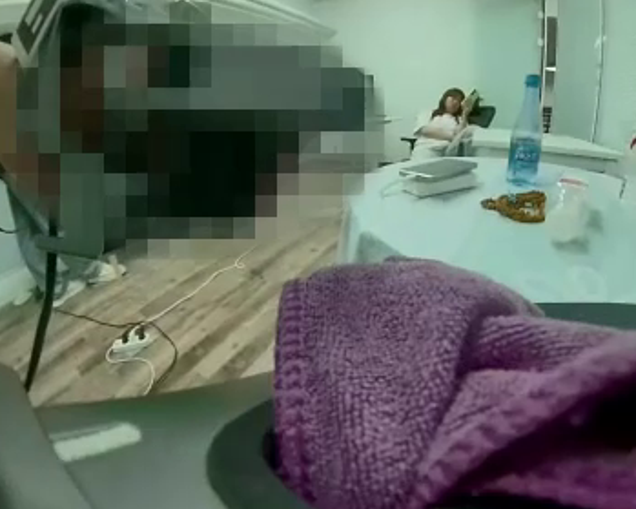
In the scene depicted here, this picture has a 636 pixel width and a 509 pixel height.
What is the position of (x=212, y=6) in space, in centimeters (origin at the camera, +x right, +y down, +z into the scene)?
(-122.6, -237.0, 213.2)

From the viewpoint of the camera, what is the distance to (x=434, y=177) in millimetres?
402

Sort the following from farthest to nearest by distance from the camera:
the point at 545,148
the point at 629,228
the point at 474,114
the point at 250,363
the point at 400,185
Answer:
the point at 474,114, the point at 250,363, the point at 545,148, the point at 400,185, the point at 629,228

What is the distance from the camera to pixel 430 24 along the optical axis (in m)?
2.540

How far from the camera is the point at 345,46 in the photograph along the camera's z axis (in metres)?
3.263

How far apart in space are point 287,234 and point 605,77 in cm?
226.0

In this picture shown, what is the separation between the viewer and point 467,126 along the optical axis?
5.583ft

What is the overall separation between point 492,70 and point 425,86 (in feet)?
2.950

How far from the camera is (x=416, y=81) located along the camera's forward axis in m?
2.966

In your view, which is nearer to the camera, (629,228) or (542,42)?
(629,228)

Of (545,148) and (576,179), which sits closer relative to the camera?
(576,179)

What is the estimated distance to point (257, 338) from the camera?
1.184 metres

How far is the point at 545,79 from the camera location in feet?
6.421

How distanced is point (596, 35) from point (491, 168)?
141.9cm

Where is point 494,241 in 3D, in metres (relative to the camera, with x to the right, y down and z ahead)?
(0.206, -0.011, 0.278)

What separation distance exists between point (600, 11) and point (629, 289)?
5.911 ft

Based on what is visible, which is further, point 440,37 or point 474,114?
point 440,37

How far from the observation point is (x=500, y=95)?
2.478 metres

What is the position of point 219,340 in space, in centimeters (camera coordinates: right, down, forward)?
(-43.0, 36.8, 120.2)

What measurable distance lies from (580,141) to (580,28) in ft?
3.341

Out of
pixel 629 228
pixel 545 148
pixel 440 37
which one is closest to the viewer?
pixel 629 228

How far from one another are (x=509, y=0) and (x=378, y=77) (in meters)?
2.009

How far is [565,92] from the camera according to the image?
4.240ft
